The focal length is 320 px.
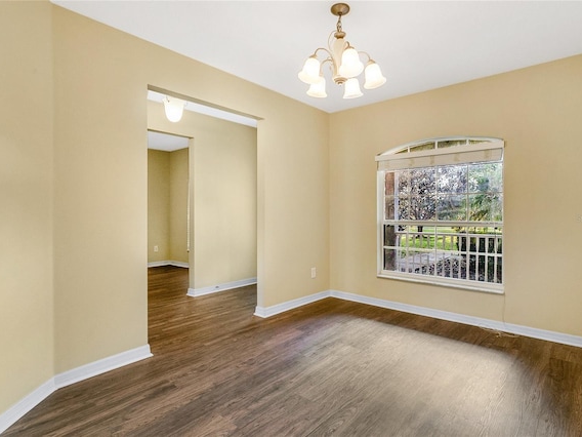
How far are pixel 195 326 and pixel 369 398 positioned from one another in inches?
79.5

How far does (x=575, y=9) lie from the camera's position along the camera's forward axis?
2257mm

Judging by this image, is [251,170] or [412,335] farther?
[251,170]

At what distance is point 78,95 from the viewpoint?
7.42 feet

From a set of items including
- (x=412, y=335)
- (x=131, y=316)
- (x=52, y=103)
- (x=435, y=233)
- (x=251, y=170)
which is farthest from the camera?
(x=251, y=170)

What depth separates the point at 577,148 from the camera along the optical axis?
9.68 ft

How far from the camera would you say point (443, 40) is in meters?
2.67

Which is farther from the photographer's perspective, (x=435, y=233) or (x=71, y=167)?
(x=435, y=233)

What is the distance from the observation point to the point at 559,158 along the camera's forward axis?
9.93ft

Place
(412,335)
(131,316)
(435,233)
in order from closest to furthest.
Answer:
(131,316), (412,335), (435,233)

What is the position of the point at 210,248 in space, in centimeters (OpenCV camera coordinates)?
(-126, 47, 493)

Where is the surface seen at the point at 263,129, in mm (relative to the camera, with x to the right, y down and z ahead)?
(-322, -1047, 3739)

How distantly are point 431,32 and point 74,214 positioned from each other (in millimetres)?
3061

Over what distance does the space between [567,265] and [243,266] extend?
13.8 ft

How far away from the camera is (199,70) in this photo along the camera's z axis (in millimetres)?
3028

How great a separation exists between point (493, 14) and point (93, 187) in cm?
319

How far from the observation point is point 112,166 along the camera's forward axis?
8.02ft

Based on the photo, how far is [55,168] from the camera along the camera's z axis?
2160mm

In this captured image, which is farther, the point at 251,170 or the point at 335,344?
the point at 251,170

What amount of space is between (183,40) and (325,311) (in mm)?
3253

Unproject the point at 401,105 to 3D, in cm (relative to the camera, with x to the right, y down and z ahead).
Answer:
(138, -142, 400)

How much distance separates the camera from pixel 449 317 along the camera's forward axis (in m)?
3.67

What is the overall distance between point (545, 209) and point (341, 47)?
2521 millimetres
